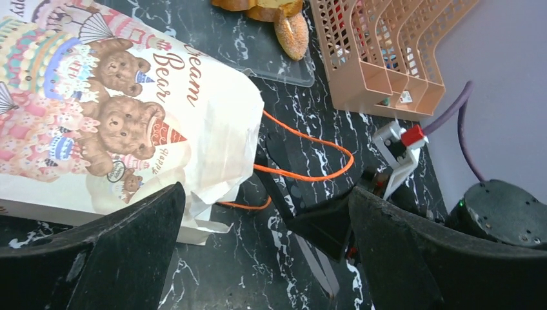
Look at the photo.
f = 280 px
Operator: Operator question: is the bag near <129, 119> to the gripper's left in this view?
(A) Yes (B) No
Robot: A
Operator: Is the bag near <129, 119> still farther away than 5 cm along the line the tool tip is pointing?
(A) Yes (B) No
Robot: A
